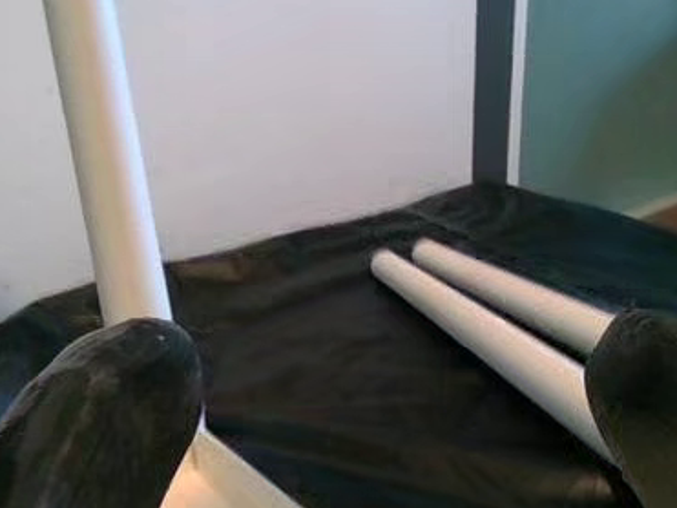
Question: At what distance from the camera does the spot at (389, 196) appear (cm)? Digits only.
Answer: 87.3

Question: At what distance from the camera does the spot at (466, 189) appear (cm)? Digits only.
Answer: 91.9

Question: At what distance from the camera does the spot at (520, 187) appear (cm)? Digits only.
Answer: 101.6

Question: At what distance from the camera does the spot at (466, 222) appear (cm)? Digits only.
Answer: 86.4

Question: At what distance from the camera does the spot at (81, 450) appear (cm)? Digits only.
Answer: 6.7

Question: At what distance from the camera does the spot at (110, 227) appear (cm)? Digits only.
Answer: 31.6

